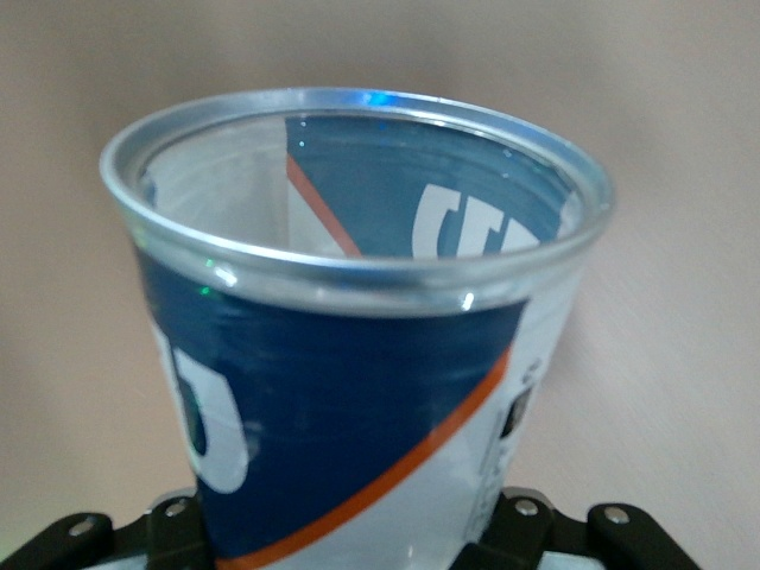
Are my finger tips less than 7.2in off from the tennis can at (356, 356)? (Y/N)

Y.

